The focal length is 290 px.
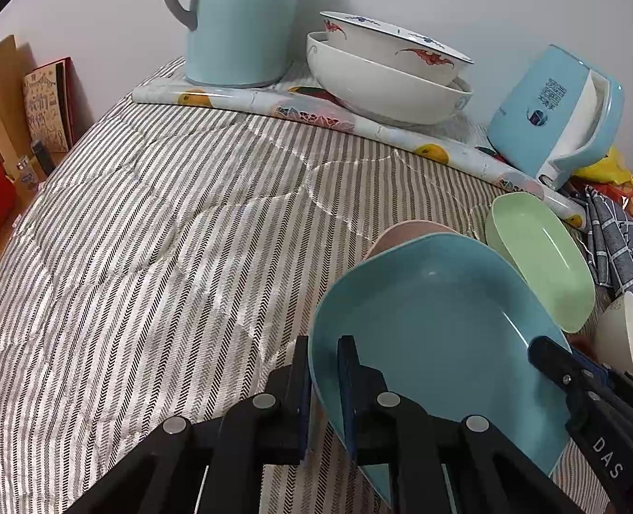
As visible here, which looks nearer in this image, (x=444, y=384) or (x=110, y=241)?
(x=444, y=384)

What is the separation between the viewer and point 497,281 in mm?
152

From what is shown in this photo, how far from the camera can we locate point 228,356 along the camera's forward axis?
0.144 meters

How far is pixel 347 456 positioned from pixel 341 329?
2.75 inches

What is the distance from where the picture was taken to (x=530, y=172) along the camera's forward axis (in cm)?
29.6

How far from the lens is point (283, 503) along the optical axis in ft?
0.343

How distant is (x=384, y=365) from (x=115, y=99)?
0.631 metres

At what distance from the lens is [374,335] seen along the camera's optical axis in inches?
5.55

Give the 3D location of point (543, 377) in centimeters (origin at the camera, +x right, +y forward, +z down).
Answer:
(13.6, 12.3, 7.1)

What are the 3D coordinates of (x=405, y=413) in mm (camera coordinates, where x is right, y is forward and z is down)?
(25, 69, 43)

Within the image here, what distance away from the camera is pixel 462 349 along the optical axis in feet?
0.469

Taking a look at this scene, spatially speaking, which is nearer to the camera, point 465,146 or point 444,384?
point 444,384

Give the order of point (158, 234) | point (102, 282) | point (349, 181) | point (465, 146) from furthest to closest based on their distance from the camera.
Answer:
point (465, 146) → point (349, 181) → point (158, 234) → point (102, 282)

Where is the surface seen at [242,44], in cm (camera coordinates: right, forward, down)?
(-8.1, 24.3, -22.9)

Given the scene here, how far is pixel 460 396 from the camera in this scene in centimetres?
12.9

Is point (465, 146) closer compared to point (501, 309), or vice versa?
point (501, 309)

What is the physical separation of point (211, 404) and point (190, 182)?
15.7cm

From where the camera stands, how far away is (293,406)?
0.077m

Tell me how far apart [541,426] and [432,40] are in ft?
1.421

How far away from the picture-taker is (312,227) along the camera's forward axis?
0.652 feet

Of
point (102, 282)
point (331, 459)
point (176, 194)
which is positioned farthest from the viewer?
point (176, 194)

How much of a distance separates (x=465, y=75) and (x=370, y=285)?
412 mm

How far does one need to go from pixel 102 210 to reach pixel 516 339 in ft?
0.985
